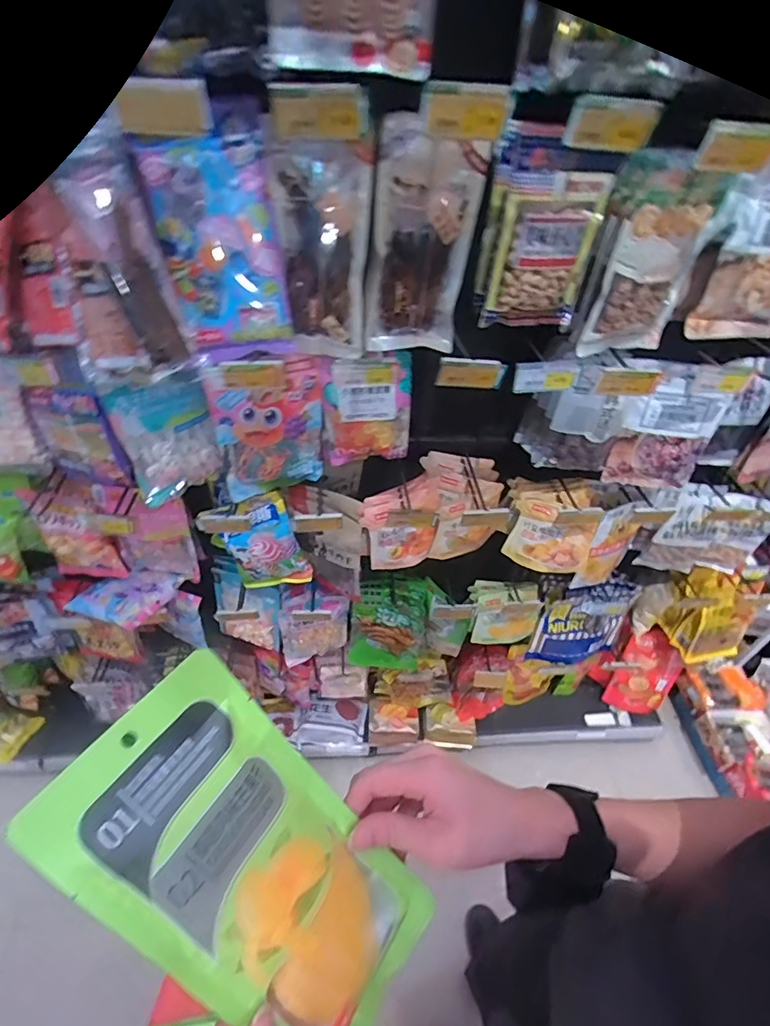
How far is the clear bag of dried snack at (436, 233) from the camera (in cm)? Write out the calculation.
Opposite edges: (419, 113), (394, 351)
Real size ≈ 32.7 cm
Apparent size = √((419 - 394)² + (351 - 113)²) = 239 px
Focal length ≈ 490 px
Distance from the camera = focal length · real size / apparent size = 490 · 32.7 / 239 = 67.0 cm
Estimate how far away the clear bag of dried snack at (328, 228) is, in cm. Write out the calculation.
Opposite edges: (320, 140), (320, 353)
Real size ≈ 28.0 cm
Apparent size = 353 - 140 = 213 px
Distance from the camera = focal length · real size / apparent size = 490 · 28.0 / 213 = 64.4 cm
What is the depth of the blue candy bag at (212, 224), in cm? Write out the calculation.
Opposite edges: (216, 103), (259, 342)
Real size ≈ 31.1 cm
Apparent size = √((259 - 216)² + (342 - 103)²) = 243 px
Distance from the camera = focal length · real size / apparent size = 490 · 31.1 / 243 = 62.7 cm
